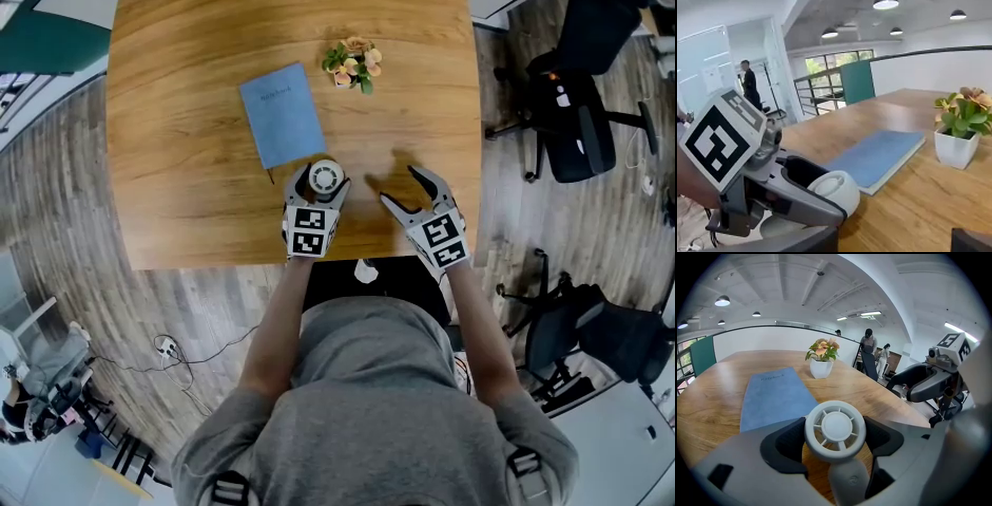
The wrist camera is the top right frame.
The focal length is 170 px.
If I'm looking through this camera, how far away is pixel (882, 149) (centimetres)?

36 cm

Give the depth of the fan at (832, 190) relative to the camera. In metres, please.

0.21 m

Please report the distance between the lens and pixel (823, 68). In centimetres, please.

579 cm

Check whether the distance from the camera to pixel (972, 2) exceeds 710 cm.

no

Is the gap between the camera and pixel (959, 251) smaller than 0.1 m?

yes

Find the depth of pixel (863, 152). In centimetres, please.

38 cm

